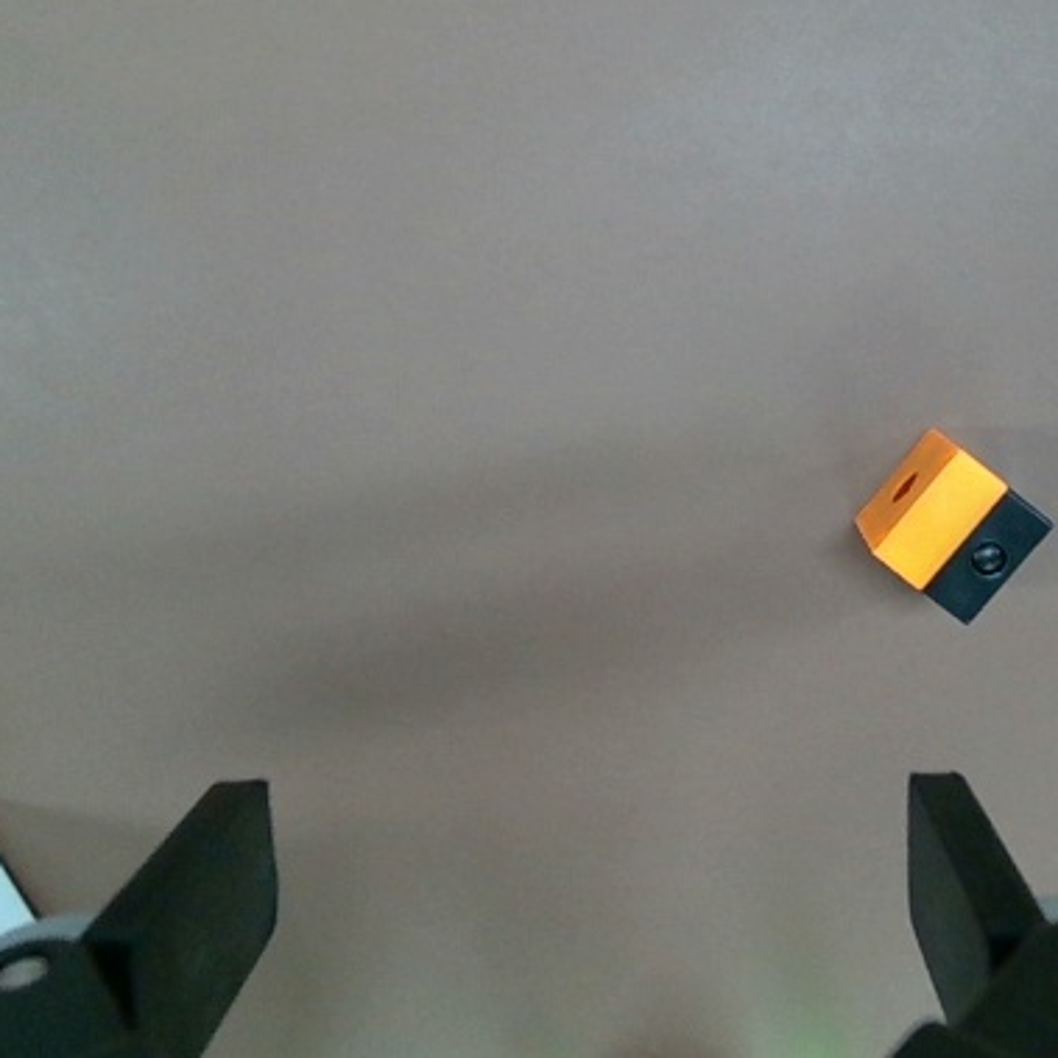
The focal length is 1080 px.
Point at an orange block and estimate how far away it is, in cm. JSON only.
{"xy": [939, 492], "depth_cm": 55.7}
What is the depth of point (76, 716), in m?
0.67
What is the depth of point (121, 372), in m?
0.64
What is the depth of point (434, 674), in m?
0.66
